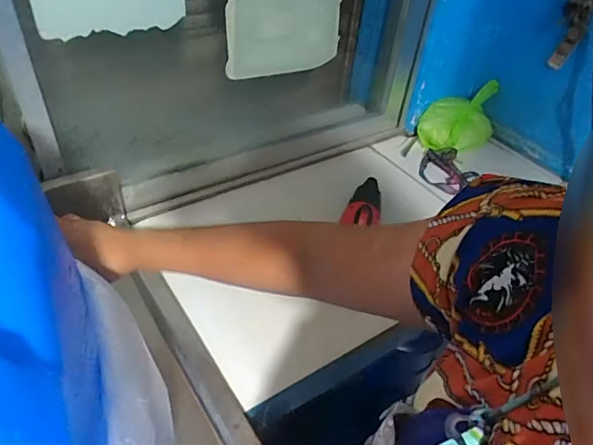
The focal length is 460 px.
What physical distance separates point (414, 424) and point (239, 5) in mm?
668

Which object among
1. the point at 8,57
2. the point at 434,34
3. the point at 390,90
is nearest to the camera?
the point at 8,57

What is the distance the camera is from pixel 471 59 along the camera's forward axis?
107.0 cm

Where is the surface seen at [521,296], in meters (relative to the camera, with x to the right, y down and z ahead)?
(0.129, 0.042, 0.262)

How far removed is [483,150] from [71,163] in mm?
919

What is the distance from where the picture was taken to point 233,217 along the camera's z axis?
892mm

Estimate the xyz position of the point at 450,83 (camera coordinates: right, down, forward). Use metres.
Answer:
(0.366, -0.329, 1.092)

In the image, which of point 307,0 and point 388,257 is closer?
point 388,257

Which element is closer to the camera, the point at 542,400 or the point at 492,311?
the point at 542,400

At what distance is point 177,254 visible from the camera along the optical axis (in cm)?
50.5

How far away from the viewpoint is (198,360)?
594 millimetres

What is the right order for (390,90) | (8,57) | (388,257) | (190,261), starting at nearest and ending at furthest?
1. (388,257)
2. (190,261)
3. (8,57)
4. (390,90)

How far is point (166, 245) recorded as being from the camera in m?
0.511

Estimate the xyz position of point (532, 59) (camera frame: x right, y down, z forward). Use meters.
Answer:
(0.559, -0.385, 1.088)

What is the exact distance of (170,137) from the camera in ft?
2.721

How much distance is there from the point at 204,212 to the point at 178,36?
363mm

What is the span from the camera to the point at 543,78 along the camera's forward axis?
3.640 ft

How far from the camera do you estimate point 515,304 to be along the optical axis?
0.869ft

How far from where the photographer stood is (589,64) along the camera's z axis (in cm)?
90.6

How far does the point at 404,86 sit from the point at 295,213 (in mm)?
415

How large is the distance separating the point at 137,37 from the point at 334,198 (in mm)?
486

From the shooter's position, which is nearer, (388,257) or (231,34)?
(388,257)

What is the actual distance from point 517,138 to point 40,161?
1.045 m
